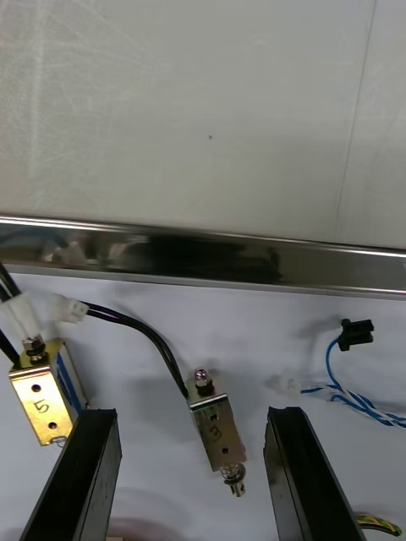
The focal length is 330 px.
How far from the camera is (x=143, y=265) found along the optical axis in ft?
0.356

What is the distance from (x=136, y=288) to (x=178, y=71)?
68 millimetres

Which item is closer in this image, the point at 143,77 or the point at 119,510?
the point at 143,77

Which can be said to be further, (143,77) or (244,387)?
(244,387)

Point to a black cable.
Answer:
[139, 329]

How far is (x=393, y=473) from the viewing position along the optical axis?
0.478 ft

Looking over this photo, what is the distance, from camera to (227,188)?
0.107 m

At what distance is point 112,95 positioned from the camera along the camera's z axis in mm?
97

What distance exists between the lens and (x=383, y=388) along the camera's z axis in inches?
5.22

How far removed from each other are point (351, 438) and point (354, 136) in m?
0.120

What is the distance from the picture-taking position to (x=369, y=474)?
14.5cm

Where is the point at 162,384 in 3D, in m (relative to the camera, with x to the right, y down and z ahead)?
(-0.012, 0.046, 0.124)

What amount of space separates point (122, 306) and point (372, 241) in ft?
0.296

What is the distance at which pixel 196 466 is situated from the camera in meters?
0.136

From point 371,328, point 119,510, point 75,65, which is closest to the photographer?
point 75,65

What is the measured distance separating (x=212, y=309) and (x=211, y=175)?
4.6cm

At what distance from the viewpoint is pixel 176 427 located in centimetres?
13.0

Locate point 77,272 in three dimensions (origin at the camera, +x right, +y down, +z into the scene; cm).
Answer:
(-3.8, 0.3, 10.8)
